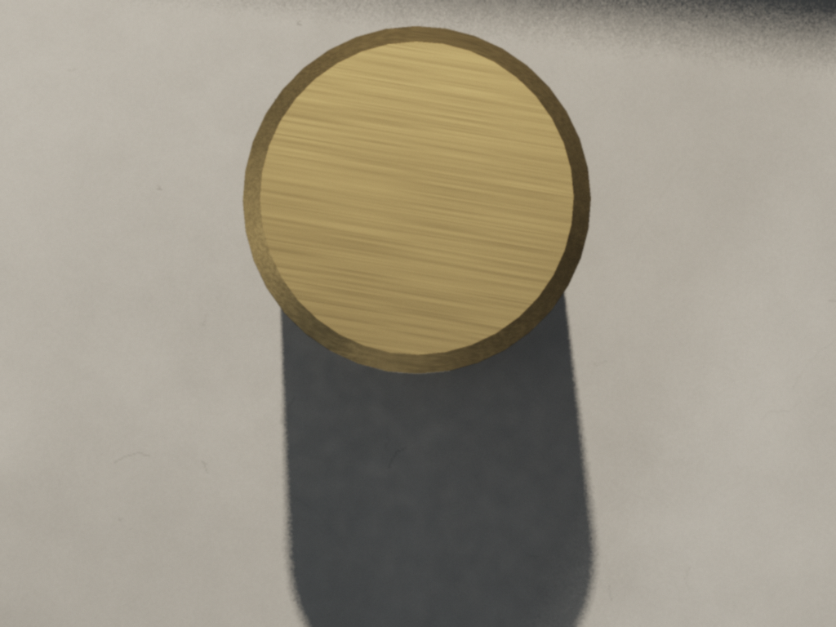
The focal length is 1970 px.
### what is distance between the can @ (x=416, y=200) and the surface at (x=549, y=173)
29 mm

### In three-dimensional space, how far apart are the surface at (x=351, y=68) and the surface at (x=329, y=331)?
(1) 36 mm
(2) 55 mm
2

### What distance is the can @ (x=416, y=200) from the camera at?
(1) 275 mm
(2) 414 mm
2

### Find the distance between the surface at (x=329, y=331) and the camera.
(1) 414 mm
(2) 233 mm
1

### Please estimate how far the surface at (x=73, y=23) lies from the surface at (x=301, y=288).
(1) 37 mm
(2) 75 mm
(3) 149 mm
3

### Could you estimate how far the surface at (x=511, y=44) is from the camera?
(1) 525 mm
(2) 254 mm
1

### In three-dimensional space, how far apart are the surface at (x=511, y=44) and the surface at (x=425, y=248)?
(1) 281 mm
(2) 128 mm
2

